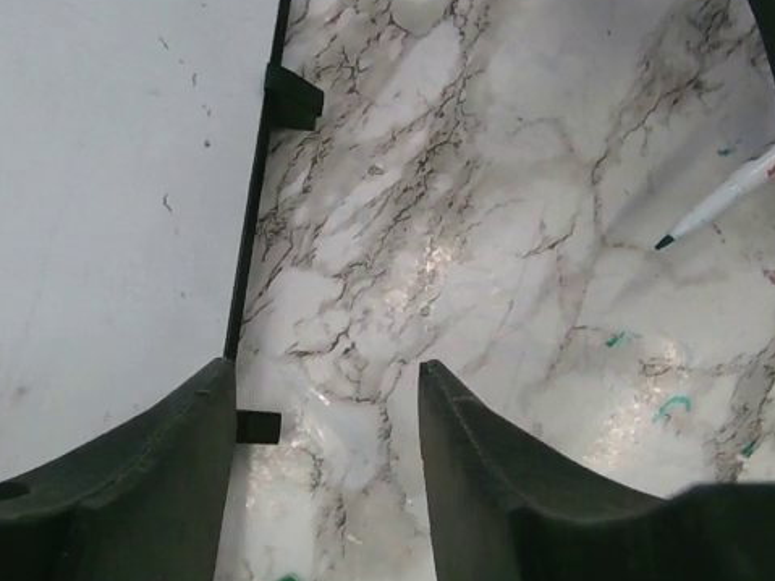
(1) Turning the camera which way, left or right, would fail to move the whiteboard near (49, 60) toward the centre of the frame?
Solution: right
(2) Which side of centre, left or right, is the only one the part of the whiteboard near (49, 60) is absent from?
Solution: right
